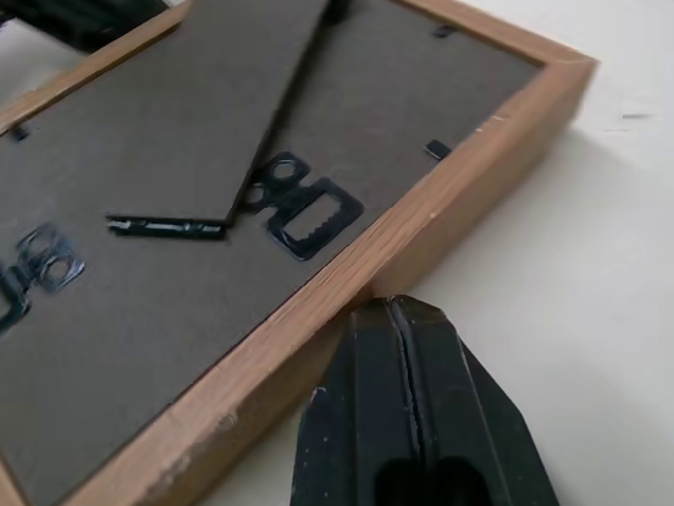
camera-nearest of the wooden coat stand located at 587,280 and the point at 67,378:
Not in the image.
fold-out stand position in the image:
232,91
